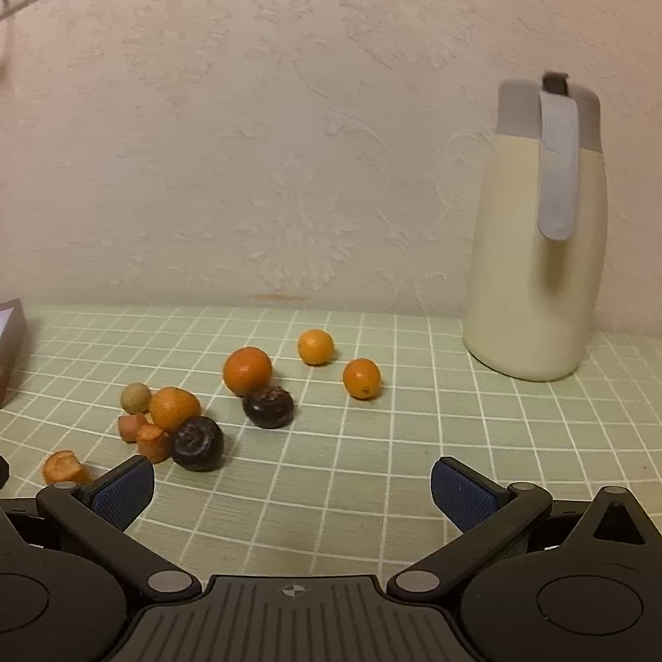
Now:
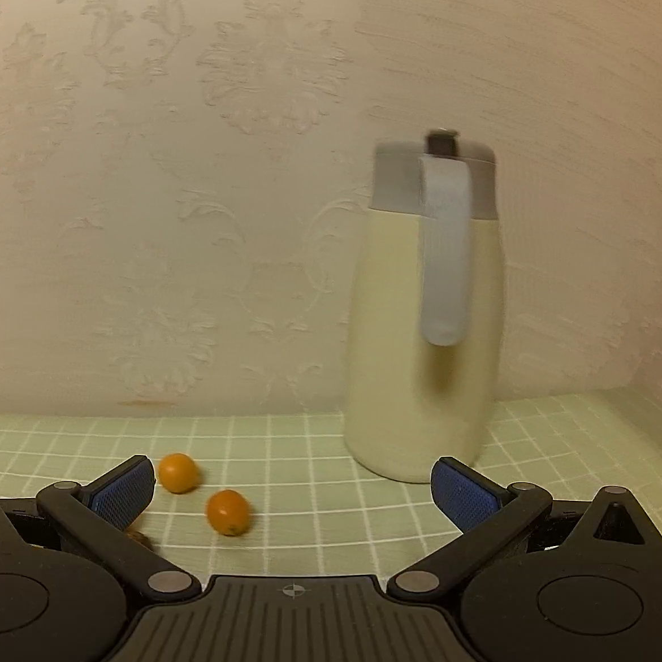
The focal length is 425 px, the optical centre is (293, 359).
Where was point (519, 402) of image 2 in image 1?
[615, 335]
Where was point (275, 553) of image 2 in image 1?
[401, 418]
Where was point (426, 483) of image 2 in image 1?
[532, 381]
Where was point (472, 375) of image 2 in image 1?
[577, 281]
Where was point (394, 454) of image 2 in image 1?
[507, 348]
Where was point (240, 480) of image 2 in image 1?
[370, 361]
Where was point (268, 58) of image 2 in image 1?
[404, 4]
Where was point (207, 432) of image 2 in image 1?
[340, 322]
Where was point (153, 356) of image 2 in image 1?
[294, 254]
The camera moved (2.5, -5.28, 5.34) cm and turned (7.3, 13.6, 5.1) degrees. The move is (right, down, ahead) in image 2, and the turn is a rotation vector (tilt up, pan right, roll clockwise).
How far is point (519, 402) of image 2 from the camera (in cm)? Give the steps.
Same point in image 1: (615, 335)
Lens distortion: too large to triangulate
Estimated depth: about 44.6 cm
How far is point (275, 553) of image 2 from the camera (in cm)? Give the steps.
Same point in image 1: (401, 418)
Lens distortion: too large to triangulate
Estimated depth: about 27.6 cm
